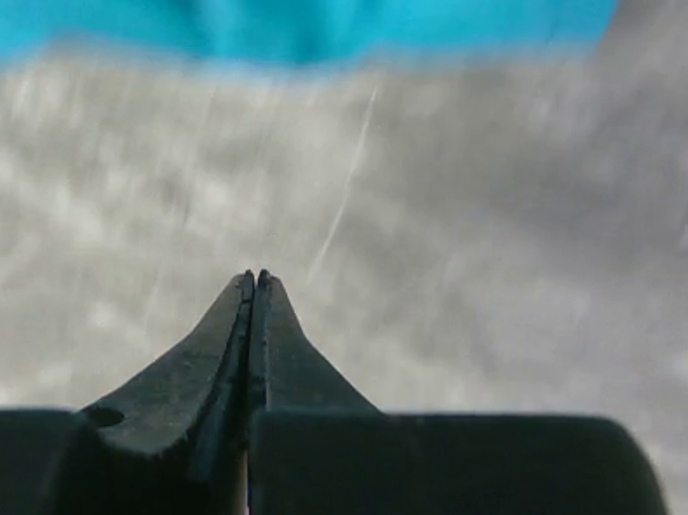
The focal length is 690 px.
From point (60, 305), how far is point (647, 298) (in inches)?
7.34

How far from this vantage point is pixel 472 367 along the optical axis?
0.222 metres

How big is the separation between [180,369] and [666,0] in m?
0.114

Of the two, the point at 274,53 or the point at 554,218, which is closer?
the point at 274,53

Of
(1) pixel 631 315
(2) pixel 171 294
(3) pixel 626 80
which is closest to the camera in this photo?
(3) pixel 626 80

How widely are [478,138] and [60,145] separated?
11.3 centimetres

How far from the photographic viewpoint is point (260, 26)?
120mm

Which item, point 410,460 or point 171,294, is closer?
point 410,460

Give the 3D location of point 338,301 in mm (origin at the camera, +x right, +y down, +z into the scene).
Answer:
(-2, 13, 210)

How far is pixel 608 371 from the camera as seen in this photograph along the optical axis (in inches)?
8.34

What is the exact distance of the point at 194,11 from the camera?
11.8 centimetres

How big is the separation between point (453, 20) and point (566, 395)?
0.465ft

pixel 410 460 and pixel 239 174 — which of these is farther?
pixel 239 174

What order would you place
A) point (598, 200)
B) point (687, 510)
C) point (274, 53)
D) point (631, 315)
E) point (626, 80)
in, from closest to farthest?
point (274, 53) < point (626, 80) < point (598, 200) < point (631, 315) < point (687, 510)

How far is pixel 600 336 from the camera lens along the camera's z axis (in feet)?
0.663

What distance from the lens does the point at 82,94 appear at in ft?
0.560

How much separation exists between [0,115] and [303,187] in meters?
0.087

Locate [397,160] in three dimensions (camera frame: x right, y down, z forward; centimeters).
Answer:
(1.3, -2.4, 17.0)

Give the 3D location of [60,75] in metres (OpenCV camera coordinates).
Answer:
(-0.073, -0.047, 0.167)

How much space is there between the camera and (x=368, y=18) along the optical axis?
0.123 meters

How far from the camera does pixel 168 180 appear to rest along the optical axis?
18.7cm

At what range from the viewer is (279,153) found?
175mm

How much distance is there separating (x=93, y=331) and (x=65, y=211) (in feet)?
0.194
